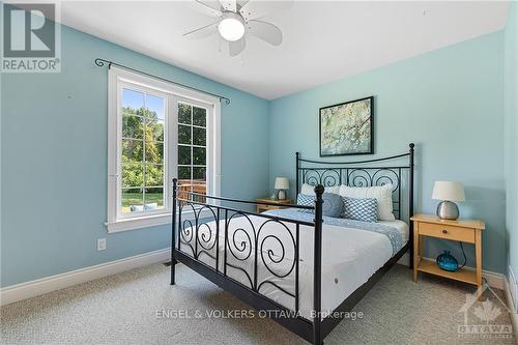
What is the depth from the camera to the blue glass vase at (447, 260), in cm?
232.4
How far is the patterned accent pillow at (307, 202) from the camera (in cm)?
323.4
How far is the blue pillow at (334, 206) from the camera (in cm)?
281.1
